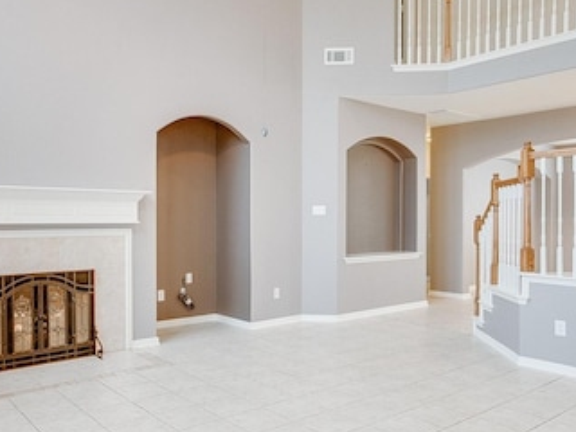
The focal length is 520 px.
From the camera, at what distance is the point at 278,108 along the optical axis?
20.0 feet

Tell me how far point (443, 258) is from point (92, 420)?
672 centimetres

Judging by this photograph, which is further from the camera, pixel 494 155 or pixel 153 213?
pixel 494 155

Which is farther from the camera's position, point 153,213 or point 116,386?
point 153,213

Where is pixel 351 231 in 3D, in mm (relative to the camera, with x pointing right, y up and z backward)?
(869, -213, -7291)

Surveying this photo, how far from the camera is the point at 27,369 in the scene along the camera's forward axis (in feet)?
13.8

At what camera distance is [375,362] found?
4.58 meters

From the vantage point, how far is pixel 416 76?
6.35 meters

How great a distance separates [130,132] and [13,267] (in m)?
1.59

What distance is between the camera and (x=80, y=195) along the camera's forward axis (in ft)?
14.6

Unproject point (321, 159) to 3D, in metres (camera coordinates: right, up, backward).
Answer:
(0.39, 0.68, -6.32)

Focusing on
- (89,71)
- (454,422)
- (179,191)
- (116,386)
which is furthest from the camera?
(179,191)

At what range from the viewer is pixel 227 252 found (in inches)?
245

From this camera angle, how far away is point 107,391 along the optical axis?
12.2 feet

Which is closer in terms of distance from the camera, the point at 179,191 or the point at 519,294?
the point at 519,294

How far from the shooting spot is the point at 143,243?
16.4ft

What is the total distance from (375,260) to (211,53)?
10.7 ft

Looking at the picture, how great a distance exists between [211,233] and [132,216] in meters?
1.64

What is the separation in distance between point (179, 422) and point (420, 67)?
194 inches

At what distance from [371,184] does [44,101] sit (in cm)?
455

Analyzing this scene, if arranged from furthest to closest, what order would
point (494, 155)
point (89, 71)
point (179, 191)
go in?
point (494, 155) > point (179, 191) > point (89, 71)

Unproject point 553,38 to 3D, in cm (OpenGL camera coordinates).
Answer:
(267, 180, -544)

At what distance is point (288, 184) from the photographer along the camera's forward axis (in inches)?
245
